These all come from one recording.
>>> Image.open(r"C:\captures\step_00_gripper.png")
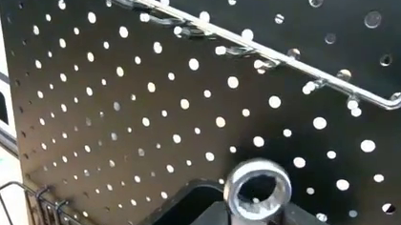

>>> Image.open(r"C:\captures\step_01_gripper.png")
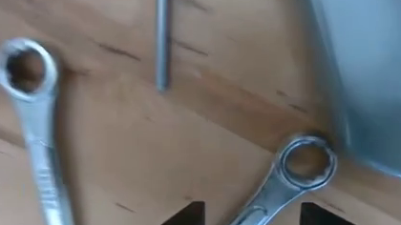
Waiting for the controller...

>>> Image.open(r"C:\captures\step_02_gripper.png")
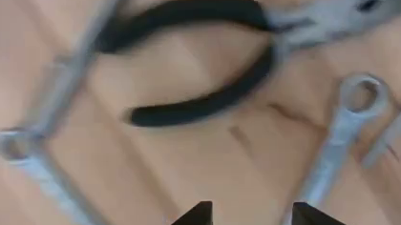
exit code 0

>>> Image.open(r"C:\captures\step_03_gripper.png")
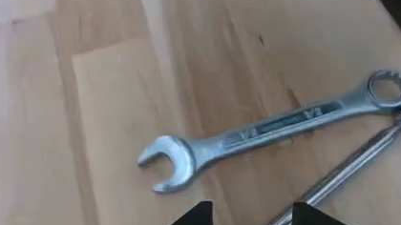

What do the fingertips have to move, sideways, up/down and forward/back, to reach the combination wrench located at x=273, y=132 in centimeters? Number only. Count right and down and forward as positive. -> (1.2, -1.7, 4.4)
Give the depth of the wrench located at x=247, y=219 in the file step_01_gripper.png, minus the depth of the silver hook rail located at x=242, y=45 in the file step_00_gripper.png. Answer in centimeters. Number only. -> -3.8
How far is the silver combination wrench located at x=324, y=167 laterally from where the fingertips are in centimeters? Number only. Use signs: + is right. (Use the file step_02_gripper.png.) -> 3.8
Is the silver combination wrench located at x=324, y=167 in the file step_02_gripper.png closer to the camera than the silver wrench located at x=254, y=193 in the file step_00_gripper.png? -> no
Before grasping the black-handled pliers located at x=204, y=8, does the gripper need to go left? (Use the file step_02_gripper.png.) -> yes
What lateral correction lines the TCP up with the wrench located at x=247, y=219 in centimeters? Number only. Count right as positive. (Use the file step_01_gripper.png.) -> -0.2
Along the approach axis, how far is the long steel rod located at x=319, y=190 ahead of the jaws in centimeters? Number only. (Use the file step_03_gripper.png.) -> 2.6
